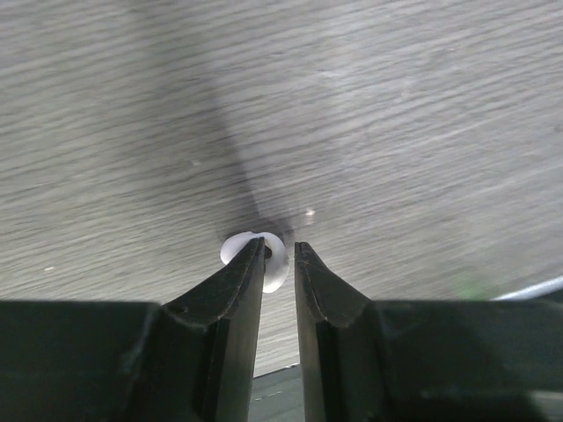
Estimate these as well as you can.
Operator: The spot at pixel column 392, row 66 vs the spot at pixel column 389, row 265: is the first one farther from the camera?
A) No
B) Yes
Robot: A
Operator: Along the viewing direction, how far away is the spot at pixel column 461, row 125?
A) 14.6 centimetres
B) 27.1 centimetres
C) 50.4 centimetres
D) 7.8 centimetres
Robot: A
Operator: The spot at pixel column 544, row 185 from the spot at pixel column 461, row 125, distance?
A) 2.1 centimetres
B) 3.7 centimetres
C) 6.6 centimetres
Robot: C
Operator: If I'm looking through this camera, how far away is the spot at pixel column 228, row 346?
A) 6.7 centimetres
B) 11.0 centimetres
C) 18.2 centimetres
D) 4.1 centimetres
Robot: A
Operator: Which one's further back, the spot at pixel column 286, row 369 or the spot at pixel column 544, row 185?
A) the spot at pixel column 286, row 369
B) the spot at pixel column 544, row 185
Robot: A
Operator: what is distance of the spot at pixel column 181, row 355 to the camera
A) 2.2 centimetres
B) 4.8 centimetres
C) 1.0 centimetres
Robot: B
